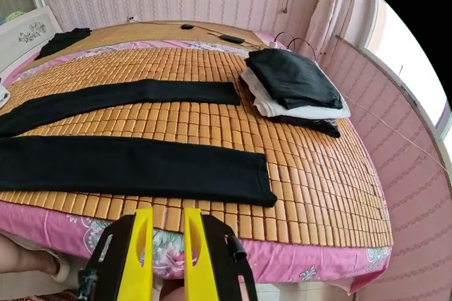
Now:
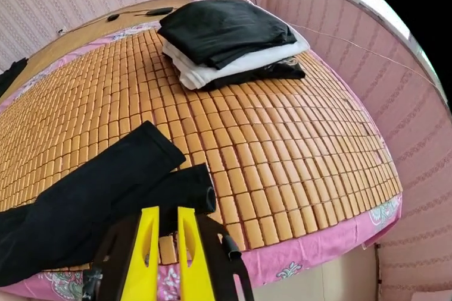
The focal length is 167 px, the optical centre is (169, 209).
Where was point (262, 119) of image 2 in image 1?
[307, 157]
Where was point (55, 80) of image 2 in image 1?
[128, 57]
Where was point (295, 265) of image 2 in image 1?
[314, 269]
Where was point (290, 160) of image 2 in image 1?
[322, 192]
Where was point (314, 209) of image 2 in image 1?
[332, 230]
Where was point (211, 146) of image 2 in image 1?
[272, 161]
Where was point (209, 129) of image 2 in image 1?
[271, 149]
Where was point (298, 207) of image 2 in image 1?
[324, 224]
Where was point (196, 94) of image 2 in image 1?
[264, 120]
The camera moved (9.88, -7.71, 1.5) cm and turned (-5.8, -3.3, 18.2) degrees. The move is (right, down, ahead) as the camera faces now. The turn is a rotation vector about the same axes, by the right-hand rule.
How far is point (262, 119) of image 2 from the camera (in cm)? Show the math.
Same point in image 1: (307, 157)
Lens distortion: too large to triangulate
Depth by eye ≈ 21.8 cm
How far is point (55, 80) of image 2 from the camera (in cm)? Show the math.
Same point in image 1: (128, 57)
Lens distortion: too large to triangulate
Depth by eye ≈ 39.4 cm
